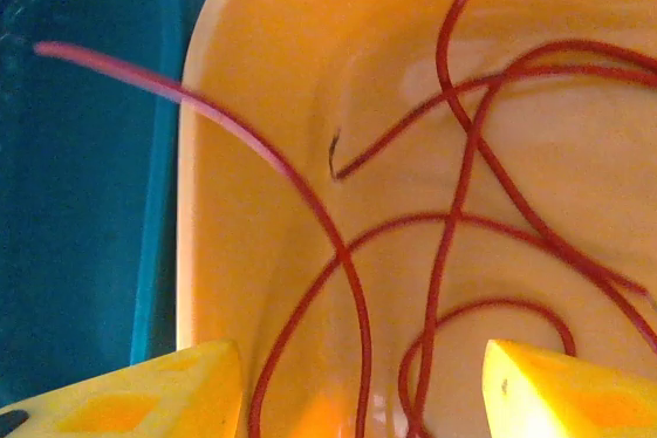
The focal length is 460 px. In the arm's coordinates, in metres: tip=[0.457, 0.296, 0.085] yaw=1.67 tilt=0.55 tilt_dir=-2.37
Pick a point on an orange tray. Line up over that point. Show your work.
Orange tray: at (278, 43)
Spot straight below the gripper: (429, 289)
Offset right in the picture: about -0.028 m
Offset up in the picture: about 0.071 m
Picture right, in the arm's axes = (cos(yaw), sin(yaw)) = (cos(1.67), sin(1.67)) = (-0.099, 0.995)
Picture up, in the arm's axes = (-sin(yaw), cos(yaw)) = (-0.995, -0.099)
Move = offset right * picture right + offset up * picture up = -0.028 * (-0.099, 0.995) + 0.071 * (-0.995, -0.099) = (-0.068, -0.035) m
Goal = tip + move = (0.457, 0.296) + (-0.068, -0.035) = (0.389, 0.261) m
Length of the move = sqrt((-0.068)^2 + (-0.035)^2) = 0.076 m
Lined up before moving (within 0.02 m)? 0.076 >= 0.02, so no
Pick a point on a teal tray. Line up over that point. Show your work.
Teal tray: at (66, 196)
Spot straight below the gripper: (429, 289)
Offset right in the picture: about -0.165 m
Offset up in the picture: about 0.028 m
Picture right, in the arm's axes = (cos(yaw), sin(yaw)) = (cos(1.67), sin(1.67)) = (-0.099, 0.995)
Picture up, in the arm's axes = (-sin(yaw), cos(yaw)) = (-0.995, -0.099)
Move = offset right * picture right + offset up * picture up = -0.165 * (-0.099, 0.995) + 0.028 * (-0.995, -0.099) = (-0.012, -0.167) m
Goal = tip + move = (0.457, 0.296) + (-0.012, -0.167) = (0.445, 0.129) m
Length of the move = sqrt((-0.012)^2 + (-0.167)^2) = 0.167 m
Lined up before moving (within 0.02 m)? 0.167 >= 0.02, so no
